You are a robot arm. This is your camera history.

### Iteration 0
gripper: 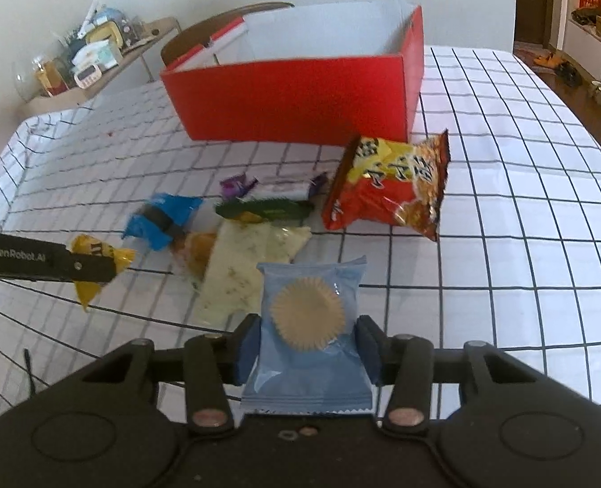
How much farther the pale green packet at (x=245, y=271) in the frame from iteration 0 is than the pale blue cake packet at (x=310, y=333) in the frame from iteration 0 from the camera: nine centimetres.
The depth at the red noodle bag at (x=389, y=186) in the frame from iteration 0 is twenty-two centimetres.

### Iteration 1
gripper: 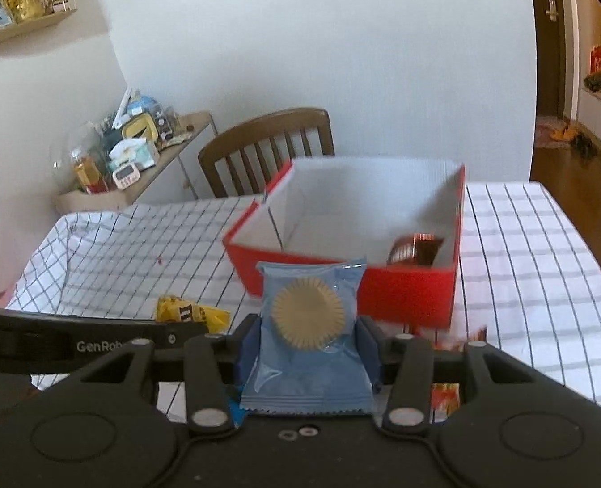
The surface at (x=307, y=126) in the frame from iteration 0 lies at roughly thirty-three centimetres from the camera.

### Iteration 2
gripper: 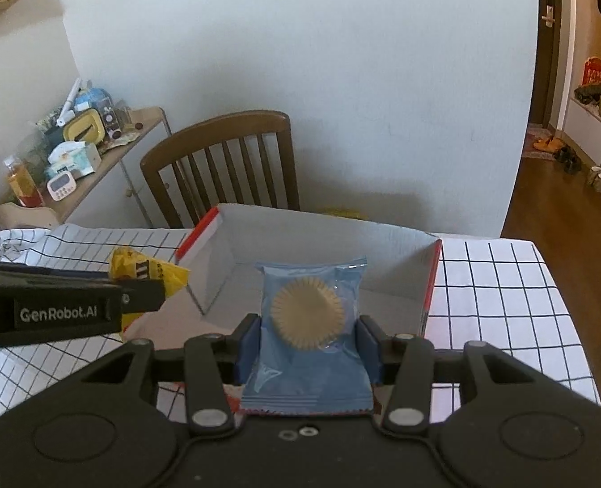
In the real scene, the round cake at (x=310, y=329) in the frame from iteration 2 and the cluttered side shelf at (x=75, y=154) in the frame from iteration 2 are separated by ninety-one centimetres, point to point.
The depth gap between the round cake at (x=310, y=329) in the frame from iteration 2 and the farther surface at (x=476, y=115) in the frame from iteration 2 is seventy-nine centimetres.

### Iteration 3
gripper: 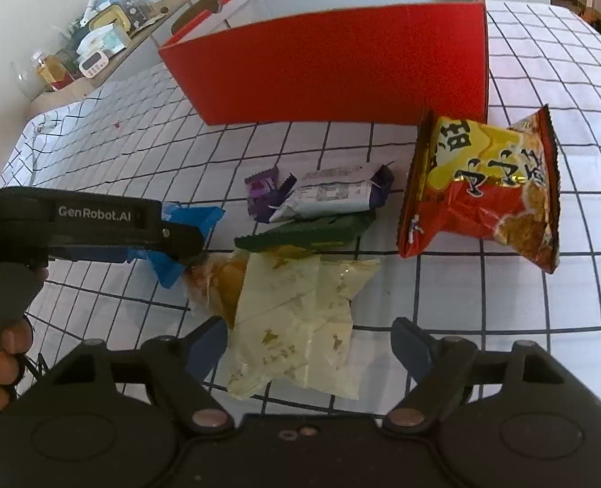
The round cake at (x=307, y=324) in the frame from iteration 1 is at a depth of thirteen centimetres.
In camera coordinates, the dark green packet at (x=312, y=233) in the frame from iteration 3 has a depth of sixteen centimetres.
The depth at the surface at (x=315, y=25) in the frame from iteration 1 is ninety-five centimetres.
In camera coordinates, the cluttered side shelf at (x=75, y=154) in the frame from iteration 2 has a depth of seventy-four centimetres.
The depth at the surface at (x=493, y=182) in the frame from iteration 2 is one hundred seven centimetres.
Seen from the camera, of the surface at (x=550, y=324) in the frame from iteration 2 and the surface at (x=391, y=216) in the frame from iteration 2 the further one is the surface at (x=391, y=216) in the frame from iteration 2.
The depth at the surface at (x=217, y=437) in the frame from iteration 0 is five centimetres.
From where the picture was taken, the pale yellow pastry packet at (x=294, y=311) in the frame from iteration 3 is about fourteen centimetres away.
